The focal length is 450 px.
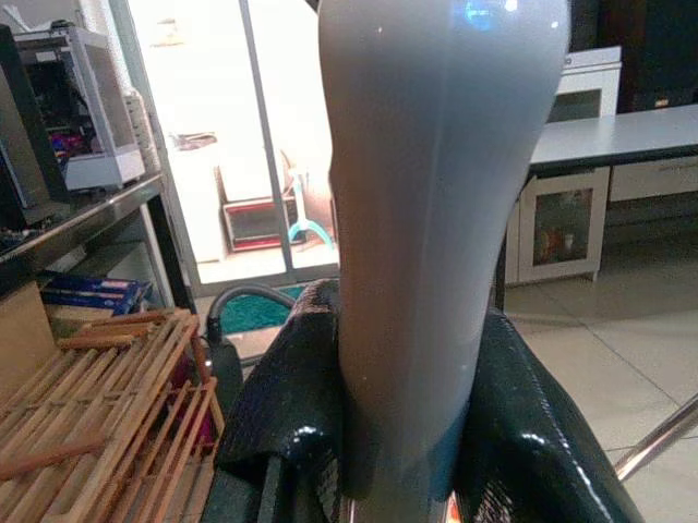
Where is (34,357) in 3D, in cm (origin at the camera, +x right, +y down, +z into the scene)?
(-60.9, 18.3, 84.8)

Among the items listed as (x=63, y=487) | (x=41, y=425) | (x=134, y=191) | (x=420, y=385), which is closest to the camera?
(x=420, y=385)

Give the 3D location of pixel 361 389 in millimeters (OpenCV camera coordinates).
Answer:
(1, 18, 62)

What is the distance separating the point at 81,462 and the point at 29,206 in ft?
1.79

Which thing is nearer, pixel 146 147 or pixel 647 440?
pixel 647 440

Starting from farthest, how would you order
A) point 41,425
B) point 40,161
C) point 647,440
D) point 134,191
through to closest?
point 134,191, point 40,161, point 41,425, point 647,440

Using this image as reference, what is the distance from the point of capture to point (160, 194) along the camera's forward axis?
1527 millimetres

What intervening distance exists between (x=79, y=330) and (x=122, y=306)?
146mm

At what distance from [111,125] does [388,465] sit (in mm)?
1386

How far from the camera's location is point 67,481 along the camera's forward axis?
569mm

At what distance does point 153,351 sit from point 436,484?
0.86 meters

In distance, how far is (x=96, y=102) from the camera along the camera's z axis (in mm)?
1174

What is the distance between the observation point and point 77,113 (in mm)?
1185

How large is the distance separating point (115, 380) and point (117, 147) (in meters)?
0.74

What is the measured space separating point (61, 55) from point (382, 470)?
1.44 metres

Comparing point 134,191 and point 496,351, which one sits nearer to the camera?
point 496,351

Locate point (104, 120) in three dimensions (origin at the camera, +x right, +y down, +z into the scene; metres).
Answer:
(-0.667, -0.380, 1.187)

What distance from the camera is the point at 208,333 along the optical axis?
1.13m

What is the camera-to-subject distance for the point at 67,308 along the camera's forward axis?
1.00 meters

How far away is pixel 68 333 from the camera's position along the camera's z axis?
982 millimetres

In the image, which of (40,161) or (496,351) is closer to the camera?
(496,351)

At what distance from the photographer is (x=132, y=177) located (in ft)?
4.20

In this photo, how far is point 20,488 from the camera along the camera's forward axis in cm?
56.7
